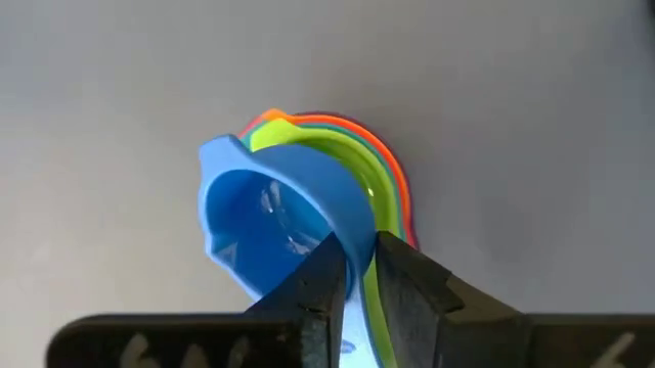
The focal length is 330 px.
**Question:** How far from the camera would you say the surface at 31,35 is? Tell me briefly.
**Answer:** The surface at 31,35 sits 0.237 meters from the camera.

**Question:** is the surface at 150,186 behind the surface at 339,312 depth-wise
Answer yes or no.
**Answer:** yes

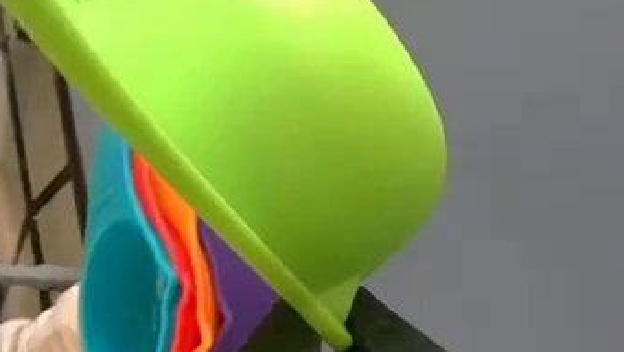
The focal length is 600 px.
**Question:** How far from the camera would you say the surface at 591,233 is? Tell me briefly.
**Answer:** The surface at 591,233 sits 0.182 meters from the camera.

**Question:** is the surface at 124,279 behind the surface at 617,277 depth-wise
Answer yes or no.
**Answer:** yes

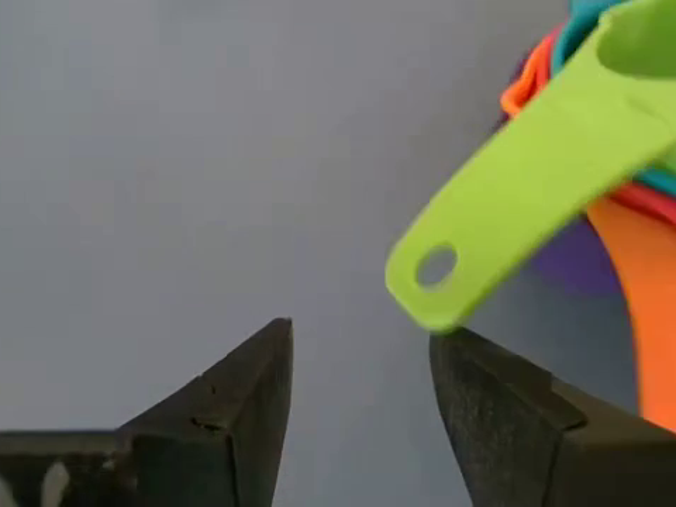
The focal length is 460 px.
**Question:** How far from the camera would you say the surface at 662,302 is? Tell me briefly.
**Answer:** The surface at 662,302 sits 0.110 meters from the camera.

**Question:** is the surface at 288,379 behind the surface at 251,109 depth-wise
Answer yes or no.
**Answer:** no

